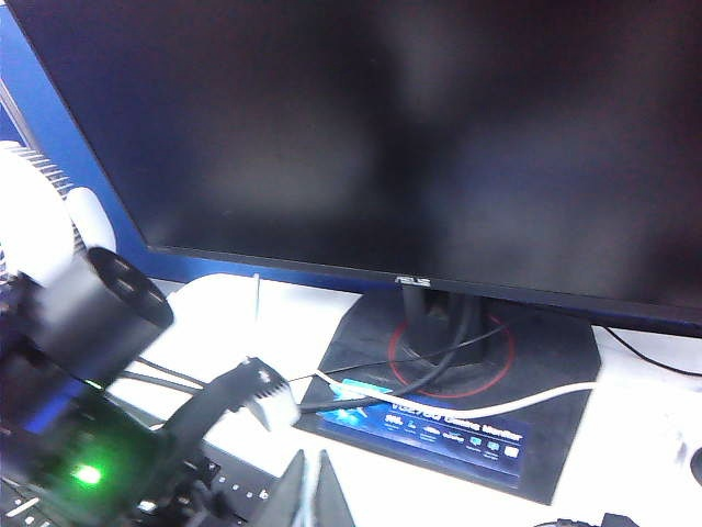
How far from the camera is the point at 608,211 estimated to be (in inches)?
11.31

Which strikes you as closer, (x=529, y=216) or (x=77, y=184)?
(x=529, y=216)

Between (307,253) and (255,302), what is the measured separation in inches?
9.98

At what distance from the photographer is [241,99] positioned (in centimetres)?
34.7

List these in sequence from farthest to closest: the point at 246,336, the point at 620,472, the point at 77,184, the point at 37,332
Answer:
the point at 77,184 → the point at 246,336 → the point at 620,472 → the point at 37,332

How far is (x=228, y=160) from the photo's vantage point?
1.288 ft

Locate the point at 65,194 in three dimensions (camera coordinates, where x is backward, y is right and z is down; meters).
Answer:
(-0.633, -0.369, -0.085)

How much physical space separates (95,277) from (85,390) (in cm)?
5.7

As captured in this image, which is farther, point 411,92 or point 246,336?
point 246,336

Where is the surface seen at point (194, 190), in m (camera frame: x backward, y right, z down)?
(-0.435, -0.142, -0.062)

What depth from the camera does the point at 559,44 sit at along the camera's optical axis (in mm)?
244

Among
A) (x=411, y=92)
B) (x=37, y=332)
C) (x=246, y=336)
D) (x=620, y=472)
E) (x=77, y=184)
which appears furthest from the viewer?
(x=77, y=184)

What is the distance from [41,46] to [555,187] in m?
0.406

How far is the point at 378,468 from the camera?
1.391ft

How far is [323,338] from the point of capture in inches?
22.44

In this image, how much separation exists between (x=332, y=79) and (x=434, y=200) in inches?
3.96

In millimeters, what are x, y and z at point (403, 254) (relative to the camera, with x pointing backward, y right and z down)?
(-377, 35, -6)

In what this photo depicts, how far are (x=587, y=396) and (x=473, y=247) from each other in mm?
193

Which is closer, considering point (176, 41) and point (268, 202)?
point (176, 41)

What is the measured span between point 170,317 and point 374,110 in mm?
171

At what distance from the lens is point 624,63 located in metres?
0.237

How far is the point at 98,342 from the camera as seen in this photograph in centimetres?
23.2

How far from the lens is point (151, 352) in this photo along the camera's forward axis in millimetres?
610
